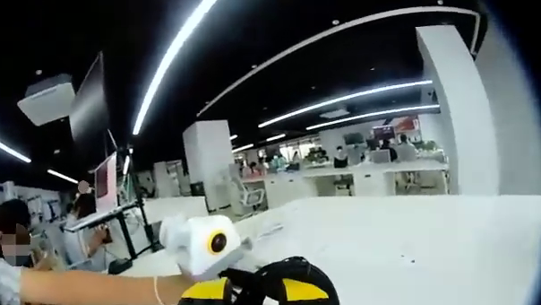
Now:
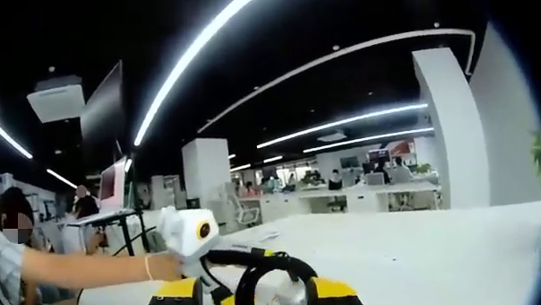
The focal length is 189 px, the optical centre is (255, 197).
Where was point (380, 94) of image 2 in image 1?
[382, 70]
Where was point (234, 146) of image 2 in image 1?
[235, 127]
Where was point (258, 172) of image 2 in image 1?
[261, 151]
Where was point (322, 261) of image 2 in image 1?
[332, 263]
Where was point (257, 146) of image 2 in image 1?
[259, 126]
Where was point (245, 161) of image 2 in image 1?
[248, 141]
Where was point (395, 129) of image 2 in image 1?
[399, 105]
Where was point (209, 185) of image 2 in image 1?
[212, 168]
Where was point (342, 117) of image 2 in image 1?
[344, 93]
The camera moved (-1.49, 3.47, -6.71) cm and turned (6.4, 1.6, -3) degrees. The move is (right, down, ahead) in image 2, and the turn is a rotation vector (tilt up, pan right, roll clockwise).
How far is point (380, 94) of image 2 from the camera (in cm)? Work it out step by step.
In image 1: (382, 70)
Lens distortion: too large to triangulate
Depth ≈ 288.6 cm
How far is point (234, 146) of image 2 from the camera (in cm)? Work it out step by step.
In image 1: (235, 127)
Lens distortion: small
Corrected for the turn = (235, 127) rotated by (-6.4, -1.6, 3) degrees = (233, 149)
Shift in y = 149 − 146 = 3 px, too small to triangulate
Depth ≈ 527.7 cm
